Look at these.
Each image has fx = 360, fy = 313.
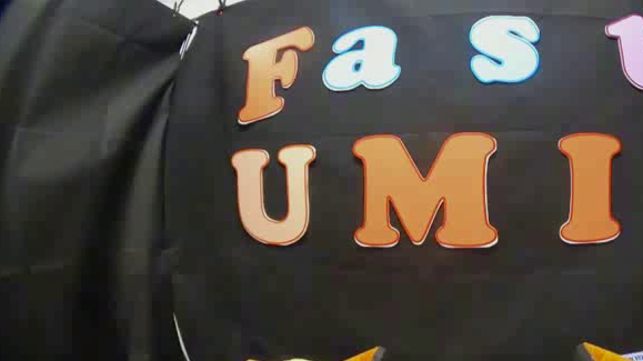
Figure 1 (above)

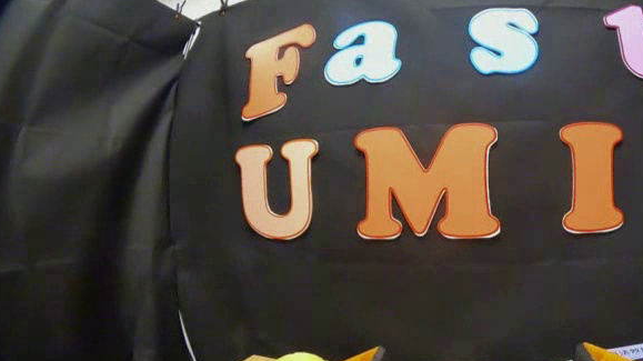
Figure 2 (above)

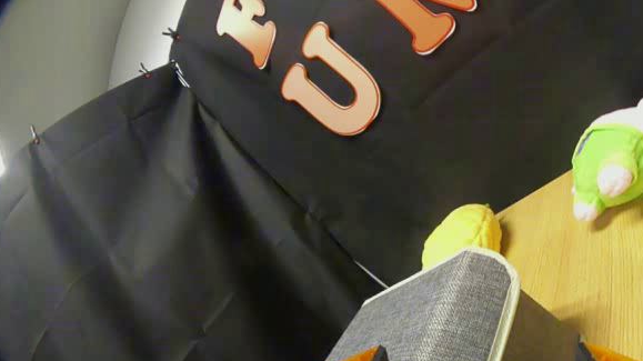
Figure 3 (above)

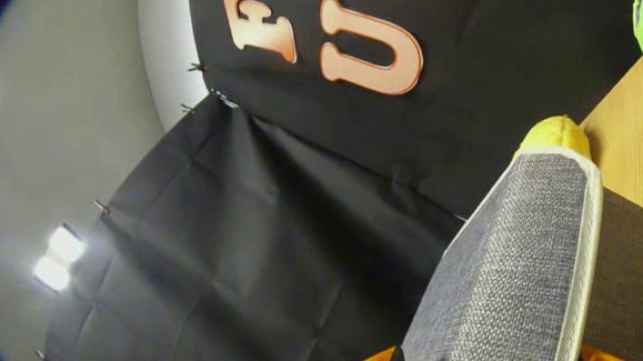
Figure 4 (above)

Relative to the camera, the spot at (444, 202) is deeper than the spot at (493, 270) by 94.2 centimetres.
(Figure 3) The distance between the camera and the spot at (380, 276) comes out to 114.0 centimetres.
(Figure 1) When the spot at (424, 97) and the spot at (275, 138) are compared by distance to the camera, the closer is the spot at (424, 97).
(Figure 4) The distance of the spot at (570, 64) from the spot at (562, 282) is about 64.1 centimetres.
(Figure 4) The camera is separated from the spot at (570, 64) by 53.6 centimetres.
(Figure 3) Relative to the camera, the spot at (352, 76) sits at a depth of 85.9 centimetres.
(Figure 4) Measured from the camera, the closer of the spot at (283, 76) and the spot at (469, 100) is the spot at (469, 100).
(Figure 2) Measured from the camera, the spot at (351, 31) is 101.2 centimetres away.
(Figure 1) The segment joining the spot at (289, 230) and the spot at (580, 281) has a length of 75.9 centimetres.
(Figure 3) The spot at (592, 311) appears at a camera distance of 26.1 centimetres.
